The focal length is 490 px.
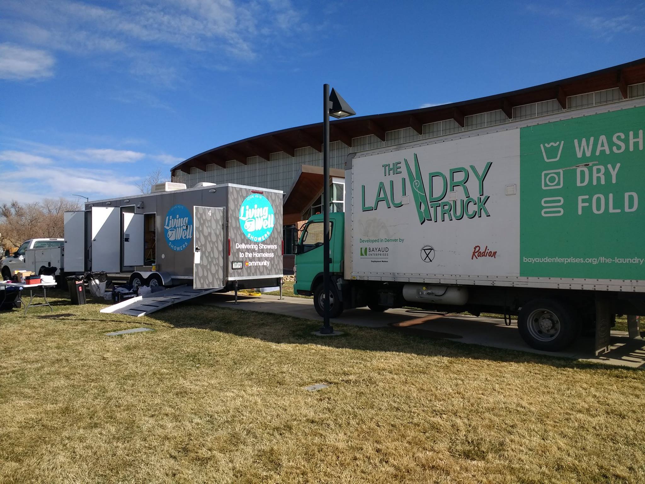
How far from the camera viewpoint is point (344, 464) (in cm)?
368

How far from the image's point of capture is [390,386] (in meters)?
5.71

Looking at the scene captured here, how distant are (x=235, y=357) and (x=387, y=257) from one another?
3.83 metres

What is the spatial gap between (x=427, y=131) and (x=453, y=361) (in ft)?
67.9

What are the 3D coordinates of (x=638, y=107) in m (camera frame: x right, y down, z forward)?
(4.35, -1.84, 6.75)

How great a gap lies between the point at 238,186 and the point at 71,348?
648 cm

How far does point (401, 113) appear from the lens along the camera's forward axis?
2517 centimetres

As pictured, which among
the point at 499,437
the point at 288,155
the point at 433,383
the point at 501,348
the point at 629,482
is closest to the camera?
the point at 629,482

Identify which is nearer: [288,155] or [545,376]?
[545,376]

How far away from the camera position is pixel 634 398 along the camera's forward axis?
529 cm

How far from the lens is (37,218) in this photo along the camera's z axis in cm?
7312

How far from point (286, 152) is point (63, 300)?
19342 mm

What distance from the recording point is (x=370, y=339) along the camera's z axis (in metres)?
8.77

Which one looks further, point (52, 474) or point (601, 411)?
point (601, 411)

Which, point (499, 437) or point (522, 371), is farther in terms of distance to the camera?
point (522, 371)

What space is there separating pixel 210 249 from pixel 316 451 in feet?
30.6

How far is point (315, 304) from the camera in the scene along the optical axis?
11516 mm

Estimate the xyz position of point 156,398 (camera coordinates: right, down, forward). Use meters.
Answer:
(-1.79, 1.70, 5.31)

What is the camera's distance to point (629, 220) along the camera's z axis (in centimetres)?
675

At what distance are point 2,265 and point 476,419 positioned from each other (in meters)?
24.0

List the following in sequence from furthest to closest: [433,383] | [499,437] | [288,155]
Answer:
1. [288,155]
2. [433,383]
3. [499,437]

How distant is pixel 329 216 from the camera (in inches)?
442

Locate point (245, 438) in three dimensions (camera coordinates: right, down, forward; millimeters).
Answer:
(-659, 1677, 4180)
